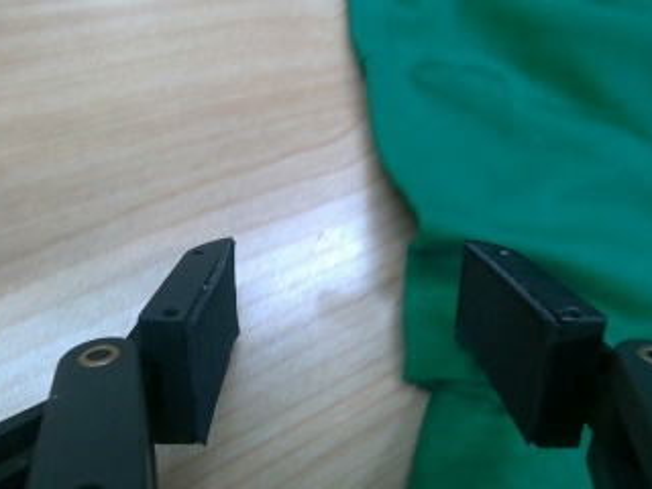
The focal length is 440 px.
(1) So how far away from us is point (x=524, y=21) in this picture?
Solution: 150 mm from the camera.
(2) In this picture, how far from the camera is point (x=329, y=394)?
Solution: Estimated at 108 mm.
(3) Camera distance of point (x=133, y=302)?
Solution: Around 110 mm.
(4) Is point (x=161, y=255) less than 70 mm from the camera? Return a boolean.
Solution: false
